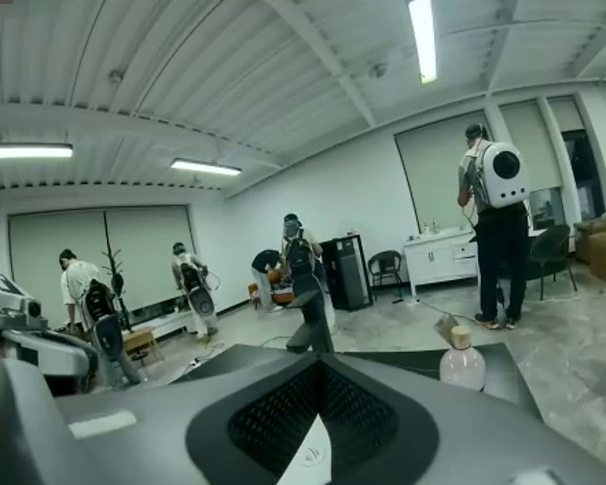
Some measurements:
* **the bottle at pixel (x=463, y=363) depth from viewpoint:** 22.8 centimeters
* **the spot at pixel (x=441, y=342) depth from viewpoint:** 135.1 centimeters
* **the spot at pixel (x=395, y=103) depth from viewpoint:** 265.7 centimeters
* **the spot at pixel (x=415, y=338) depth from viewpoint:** 155.5 centimeters
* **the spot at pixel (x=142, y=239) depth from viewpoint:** 346.5 centimeters
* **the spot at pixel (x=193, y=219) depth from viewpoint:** 426.4 centimeters
